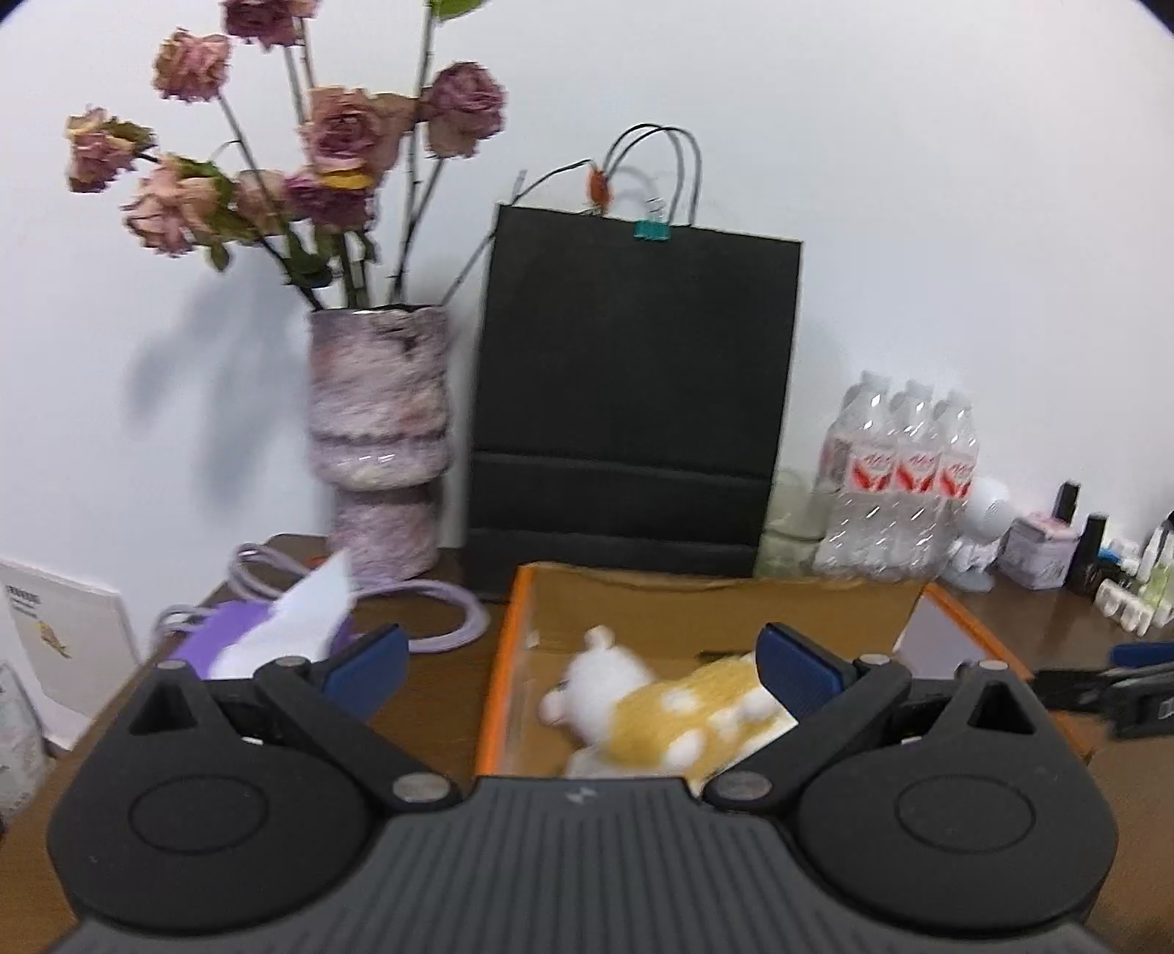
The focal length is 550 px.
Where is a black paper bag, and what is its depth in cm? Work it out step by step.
Position in the image: (633, 365)
Endpoints: (475, 397), (779, 432)
Span in the image = sqrt((779 - 475)^2 + (432 - 397)^2) = 306 px
Real span ≈ 24.5 cm
Depth = focal length * real span / span in the image = 550 * 24.5 / 306 = 44.0 cm
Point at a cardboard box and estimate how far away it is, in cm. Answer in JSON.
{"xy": [670, 621], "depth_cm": 39.0}
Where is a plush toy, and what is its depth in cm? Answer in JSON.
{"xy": [690, 726], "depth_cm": 25.0}
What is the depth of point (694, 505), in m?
0.450
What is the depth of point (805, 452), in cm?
56.1
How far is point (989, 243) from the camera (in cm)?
47.9
